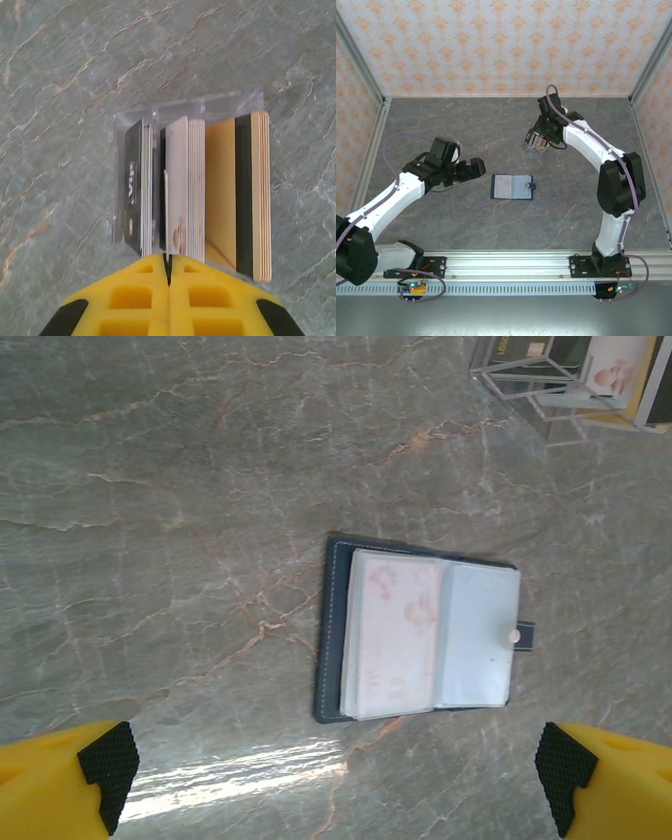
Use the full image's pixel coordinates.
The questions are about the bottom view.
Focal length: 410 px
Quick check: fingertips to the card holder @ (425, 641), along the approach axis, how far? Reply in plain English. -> 0.15 m or so.
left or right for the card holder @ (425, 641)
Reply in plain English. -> right
